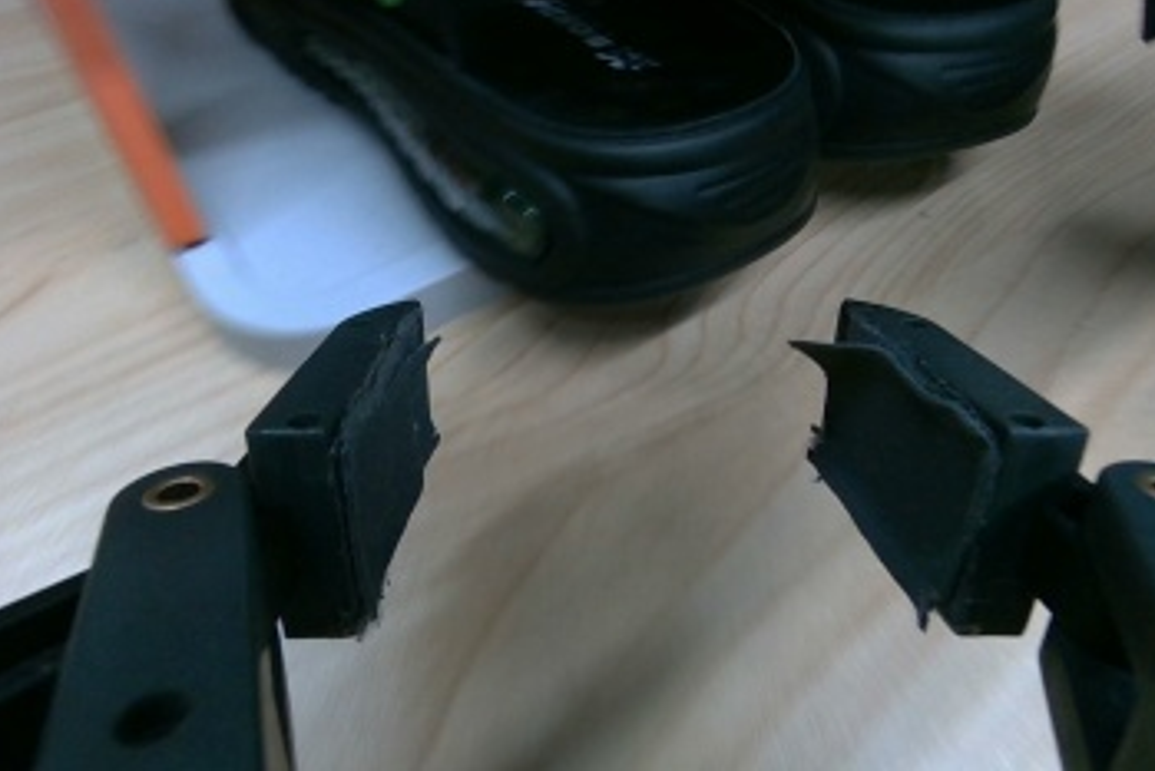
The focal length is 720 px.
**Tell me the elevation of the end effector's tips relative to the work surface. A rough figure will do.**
28 mm

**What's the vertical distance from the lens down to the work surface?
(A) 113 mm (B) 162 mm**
A

